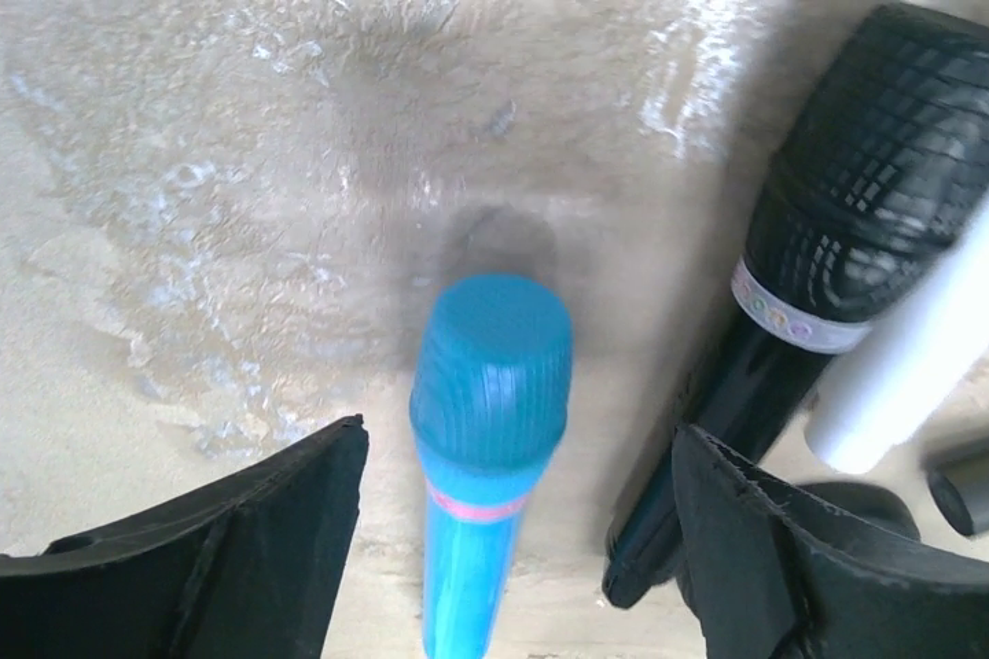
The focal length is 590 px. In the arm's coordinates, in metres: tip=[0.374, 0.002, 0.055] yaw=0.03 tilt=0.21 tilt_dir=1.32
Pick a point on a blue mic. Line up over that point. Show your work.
Blue mic: at (489, 372)
Where the gripper would land: (519, 429)
Error right in the picture: about -0.007 m
Error up in the picture: about 0.017 m
Picture right, in the arm's axes = (cos(yaw), sin(yaw)) = (cos(0.03), sin(0.03)) = (1.000, 0.030)
Picture up, in the arm's axes = (-sin(yaw), cos(yaw)) = (-0.030, 1.000)
Move = error right * picture right + error up * picture up = -0.007 * (1.000, 0.030) + 0.017 * (-0.030, 1.000) = (-0.008, 0.017) m
Target = tip + move = (0.374, 0.002) + (-0.008, 0.017) = (0.366, 0.019) m
Distance to move = sqrt((-0.008)^2 + 0.017^2) = 0.019 m
Lined up before the move (within 0.02 m)? 0.019 < 0.02, so yes
